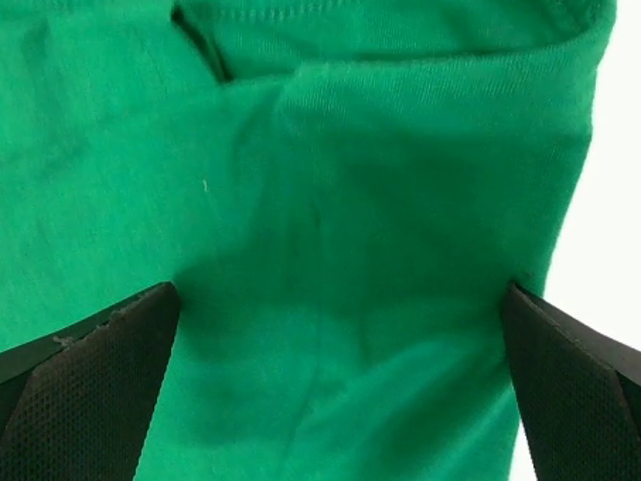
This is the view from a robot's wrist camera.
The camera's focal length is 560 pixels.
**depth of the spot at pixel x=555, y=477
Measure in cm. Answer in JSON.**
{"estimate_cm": 10.7}

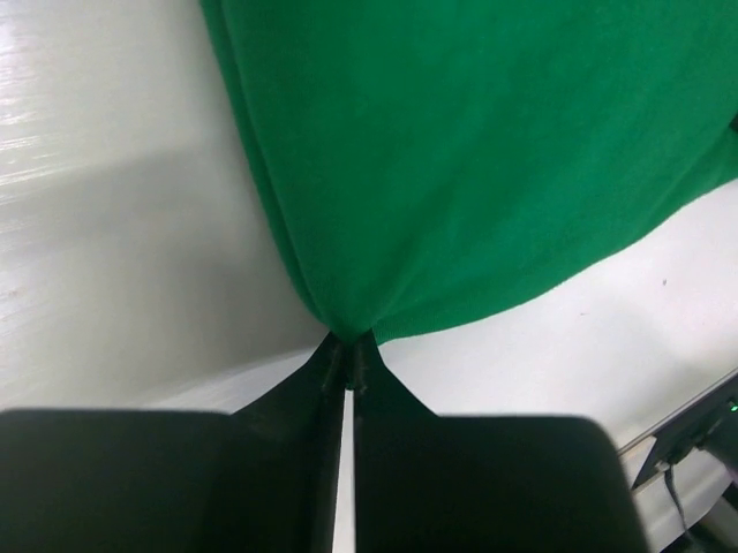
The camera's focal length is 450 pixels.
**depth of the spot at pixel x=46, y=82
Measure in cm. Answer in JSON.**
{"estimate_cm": 8.3}

